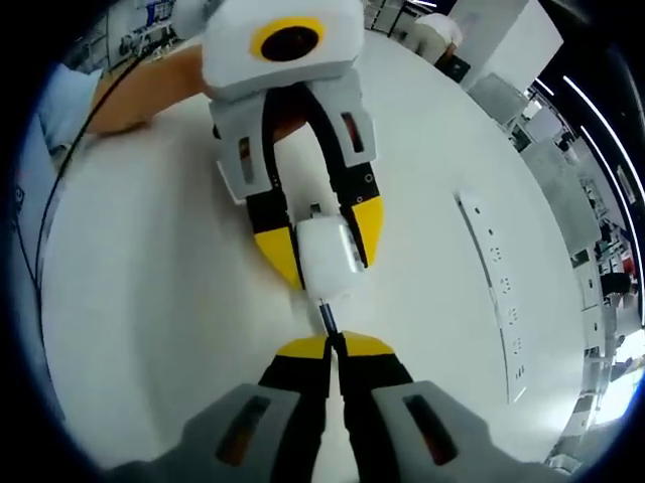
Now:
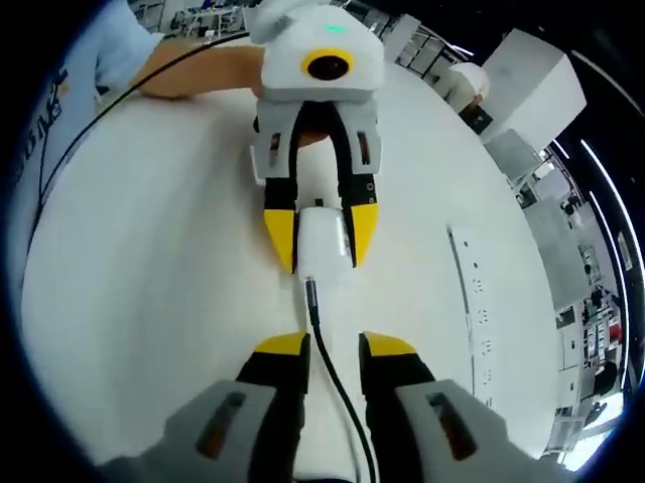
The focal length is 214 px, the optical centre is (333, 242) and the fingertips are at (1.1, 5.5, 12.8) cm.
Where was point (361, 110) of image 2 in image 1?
[341, 85]
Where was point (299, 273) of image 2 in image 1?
[310, 295]
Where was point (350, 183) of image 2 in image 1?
[345, 179]
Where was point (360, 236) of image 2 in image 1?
[367, 237]
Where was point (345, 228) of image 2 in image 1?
[350, 237]
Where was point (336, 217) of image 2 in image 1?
[338, 226]
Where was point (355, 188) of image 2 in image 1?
[352, 183]
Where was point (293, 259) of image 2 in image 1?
[301, 282]
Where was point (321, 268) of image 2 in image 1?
[333, 289]
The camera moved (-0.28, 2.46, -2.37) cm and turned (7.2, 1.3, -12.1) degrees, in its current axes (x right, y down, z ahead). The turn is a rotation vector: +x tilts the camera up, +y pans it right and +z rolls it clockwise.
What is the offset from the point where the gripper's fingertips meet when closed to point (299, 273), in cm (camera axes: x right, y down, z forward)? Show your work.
Match in image 1: (310, 295)
Lens distortion: small
With the camera's turn undone = (310, 295) rotated by (-7.2, -1.3, 12.1) degrees = (290, 318)
Shift in y = 318 − 273 = 45 px
Pixels from centre = 318 − 242 = 76 px
Depth = (focal length × move down − pixels from centre × move ahead) ÷ shift = (214 × 2.46 − 76 × (-2.37)) ÷ 45 = (526.44 − (-180.12)) ÷ 45 = 706.56 ÷ 45 = 15.7 cm
Right of the camera = (x − centre x) × depth ÷ focal length = (299 − 333) × 15.7 ÷ 214 = -2.5 cm
Down from the camera = (y − centre y) × depth ÷ focal length = (273 − 242) × 15.7 ÷ 214 = 2.3 cm
Offset = (right, down, depth) − fingertips = (-2.5, 2.3, 15.7) − (1.1, 5.5, 12.8) = (-3.6, -3.2, 2.9) cm
Would closing now pinch that exact spot? no
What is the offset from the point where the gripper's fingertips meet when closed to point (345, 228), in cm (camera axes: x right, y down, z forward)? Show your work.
Match in image 1: (350, 237)
Lens distortion: small
With the camera's turn undone = (350, 237) rotated by (-7.2, -1.3, 12.1) degrees = (343, 267)
Shift in y = 267 − 228 = 39 px
Pixels from centre = 267 − 242 = 25 px
Depth = (focal length × move down − pixels from centre × move ahead) ÷ shift = (214 × 2.46 − 25 × (-2.37)) ÷ 39 = (526.44 − (-59.25)) ÷ 39 = 585.69 ÷ 39 = 15.0 cm
Right of the camera = (x − centre x) × depth ÷ focal length = (345 − 333) × 15.0 ÷ 214 = 0.8 cm
Down from the camera = (y − centre y) × depth ÷ focal length = (228 − 242) × 15.0 ÷ 214 = -1.0 cm
Offset = (right, down, depth) − fingertips = (0.8, -1.0, 15.0) − (1.1, 5.5, 12.8) = (-0.3, -6.5, 2.2) cm
Would closing now pinch that exact spot? no
